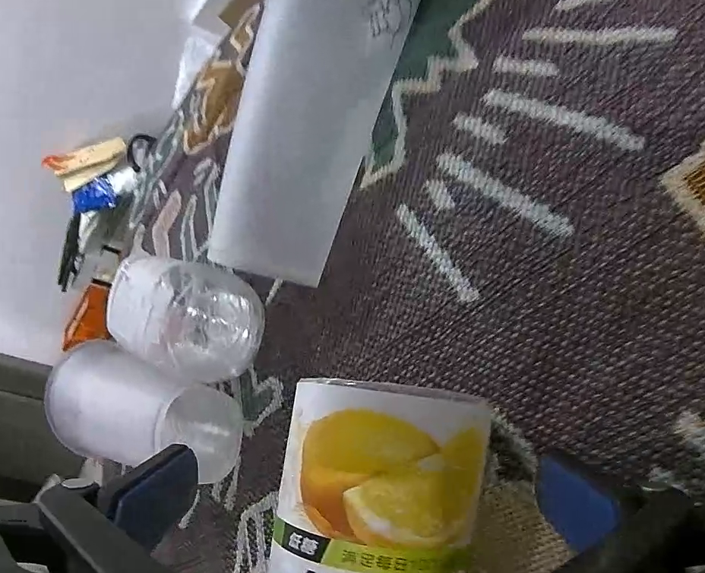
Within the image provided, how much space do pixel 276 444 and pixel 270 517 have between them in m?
0.036

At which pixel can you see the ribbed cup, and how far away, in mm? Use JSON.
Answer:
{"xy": [186, 324], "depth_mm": 272}

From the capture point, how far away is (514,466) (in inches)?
6.45

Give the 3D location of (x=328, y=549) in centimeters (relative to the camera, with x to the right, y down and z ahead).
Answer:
(-0.5, 5.4, 10.9)

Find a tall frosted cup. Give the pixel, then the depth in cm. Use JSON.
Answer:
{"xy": [314, 118], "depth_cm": 24.7}

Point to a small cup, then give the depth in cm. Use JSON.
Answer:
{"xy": [139, 408], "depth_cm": 28.0}

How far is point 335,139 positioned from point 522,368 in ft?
0.446

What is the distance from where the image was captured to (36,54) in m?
1.539

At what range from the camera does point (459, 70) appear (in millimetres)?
237

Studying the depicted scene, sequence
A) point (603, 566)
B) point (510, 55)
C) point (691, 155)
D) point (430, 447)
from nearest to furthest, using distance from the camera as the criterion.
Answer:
point (603, 566)
point (430, 447)
point (691, 155)
point (510, 55)

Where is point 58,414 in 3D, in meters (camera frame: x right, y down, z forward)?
(-0.196, 0.083, 0.334)

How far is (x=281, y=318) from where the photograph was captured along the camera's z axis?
0.290m

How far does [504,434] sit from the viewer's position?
0.561 feet

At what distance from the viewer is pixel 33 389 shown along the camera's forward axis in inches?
99.29

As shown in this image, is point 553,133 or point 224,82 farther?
point 224,82

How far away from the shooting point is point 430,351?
20.6 centimetres

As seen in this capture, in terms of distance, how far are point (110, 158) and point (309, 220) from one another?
5.816ft

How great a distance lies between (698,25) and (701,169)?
0.054 metres

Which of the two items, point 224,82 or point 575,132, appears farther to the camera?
point 224,82

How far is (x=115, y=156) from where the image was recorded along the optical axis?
1.778m

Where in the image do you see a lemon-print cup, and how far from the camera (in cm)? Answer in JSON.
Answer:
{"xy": [384, 490], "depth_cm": 10.8}
